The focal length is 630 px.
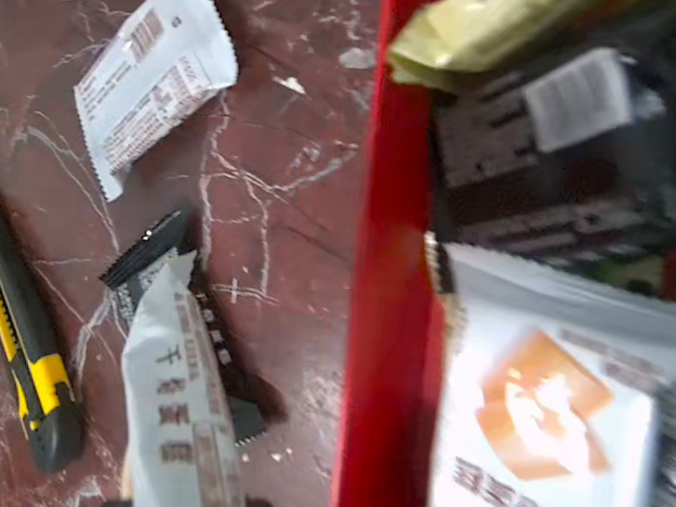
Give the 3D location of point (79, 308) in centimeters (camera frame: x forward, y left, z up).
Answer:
(30.2, 13.0, -2.6)

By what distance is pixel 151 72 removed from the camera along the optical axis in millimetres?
243

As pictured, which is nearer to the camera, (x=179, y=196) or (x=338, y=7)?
(x=338, y=7)

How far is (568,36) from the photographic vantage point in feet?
0.525

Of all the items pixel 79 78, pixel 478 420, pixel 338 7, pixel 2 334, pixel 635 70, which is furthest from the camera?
pixel 2 334

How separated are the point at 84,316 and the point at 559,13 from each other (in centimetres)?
24.3

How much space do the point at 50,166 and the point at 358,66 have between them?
7.08 inches

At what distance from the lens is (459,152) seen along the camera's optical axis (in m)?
0.179

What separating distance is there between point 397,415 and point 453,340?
0.035m

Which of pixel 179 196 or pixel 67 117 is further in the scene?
pixel 67 117

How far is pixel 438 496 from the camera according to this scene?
7.35 inches

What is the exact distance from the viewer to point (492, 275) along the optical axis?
0.566 feet

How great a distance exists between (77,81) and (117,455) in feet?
0.561

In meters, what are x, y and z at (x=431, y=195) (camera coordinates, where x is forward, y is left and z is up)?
(0.188, -0.024, 0.016)

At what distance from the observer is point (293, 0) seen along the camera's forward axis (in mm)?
229

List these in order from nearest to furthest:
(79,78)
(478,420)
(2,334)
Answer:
(478,420) < (79,78) < (2,334)

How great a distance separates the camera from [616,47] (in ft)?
0.451

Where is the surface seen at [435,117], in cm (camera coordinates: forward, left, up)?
(18.3, -2.5, 3.6)

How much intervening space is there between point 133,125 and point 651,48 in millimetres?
183

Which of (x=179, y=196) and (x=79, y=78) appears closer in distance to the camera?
(x=179, y=196)

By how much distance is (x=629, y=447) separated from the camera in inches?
6.09

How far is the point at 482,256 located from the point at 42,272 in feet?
0.785

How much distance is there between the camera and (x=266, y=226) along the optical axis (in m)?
0.244
